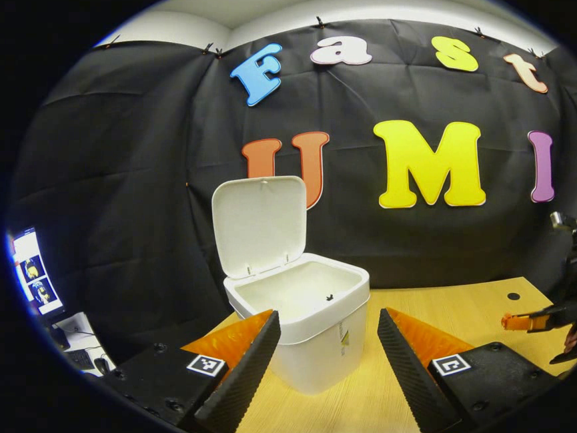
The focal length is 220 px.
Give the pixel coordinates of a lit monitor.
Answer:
(32, 273)

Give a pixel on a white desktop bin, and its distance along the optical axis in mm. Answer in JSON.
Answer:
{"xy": [309, 327], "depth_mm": 237}

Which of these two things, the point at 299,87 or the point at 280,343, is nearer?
the point at 280,343

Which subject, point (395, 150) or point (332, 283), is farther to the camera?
point (395, 150)

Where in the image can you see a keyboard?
(79, 359)

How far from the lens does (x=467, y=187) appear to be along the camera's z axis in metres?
0.464

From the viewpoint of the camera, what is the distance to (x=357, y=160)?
1.967 feet

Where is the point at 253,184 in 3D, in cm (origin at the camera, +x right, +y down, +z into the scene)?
(-6.3, -6.3, 36.5)

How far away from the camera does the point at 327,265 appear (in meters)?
0.406

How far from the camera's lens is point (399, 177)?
0.554 metres

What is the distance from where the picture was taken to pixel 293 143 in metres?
0.675

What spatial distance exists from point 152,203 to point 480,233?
3.833ft

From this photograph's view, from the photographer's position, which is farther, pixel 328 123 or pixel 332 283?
pixel 328 123

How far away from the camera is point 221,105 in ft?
2.503

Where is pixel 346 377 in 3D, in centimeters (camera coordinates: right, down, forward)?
(10.1, 40.1, 32.8)

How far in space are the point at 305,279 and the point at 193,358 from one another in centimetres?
40.1

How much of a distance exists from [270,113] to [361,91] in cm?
32.8

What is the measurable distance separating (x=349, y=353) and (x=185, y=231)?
777 millimetres

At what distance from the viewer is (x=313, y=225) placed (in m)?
0.688

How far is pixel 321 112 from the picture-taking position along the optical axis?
627 mm
